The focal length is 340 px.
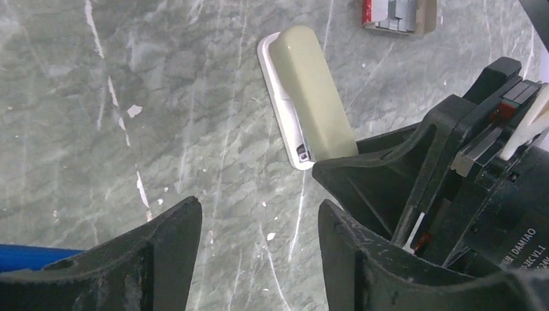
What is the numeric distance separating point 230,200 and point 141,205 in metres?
0.06

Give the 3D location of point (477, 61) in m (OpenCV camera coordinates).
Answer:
(0.249, -0.116, 0.418)

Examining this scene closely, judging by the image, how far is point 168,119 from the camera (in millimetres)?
218

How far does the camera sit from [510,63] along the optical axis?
0.538ft

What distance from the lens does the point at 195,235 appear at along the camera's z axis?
0.445 feet

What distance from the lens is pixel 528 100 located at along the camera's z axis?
0.467 ft

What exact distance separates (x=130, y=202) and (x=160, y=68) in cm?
8.6

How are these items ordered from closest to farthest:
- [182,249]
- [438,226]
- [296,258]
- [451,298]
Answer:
[451,298], [182,249], [438,226], [296,258]

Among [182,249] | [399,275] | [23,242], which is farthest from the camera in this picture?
[23,242]

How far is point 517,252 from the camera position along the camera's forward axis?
140mm

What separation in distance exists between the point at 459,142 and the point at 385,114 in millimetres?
211

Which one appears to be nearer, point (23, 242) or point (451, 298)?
point (451, 298)

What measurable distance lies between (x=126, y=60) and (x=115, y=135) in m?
0.04

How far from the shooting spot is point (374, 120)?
32.7 cm

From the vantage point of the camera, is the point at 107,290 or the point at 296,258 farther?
the point at 296,258

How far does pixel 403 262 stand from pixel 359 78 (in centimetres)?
25.2

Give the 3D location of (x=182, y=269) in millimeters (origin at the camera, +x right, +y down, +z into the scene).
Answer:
(-32, 39, 116)

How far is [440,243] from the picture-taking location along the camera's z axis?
0.16 meters

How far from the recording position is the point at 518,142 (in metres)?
0.13

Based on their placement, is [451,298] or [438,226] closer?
[451,298]

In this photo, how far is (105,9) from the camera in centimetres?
19.1

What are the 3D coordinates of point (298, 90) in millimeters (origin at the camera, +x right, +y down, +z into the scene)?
(16, -43, 227)

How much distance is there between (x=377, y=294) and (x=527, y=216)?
108 millimetres
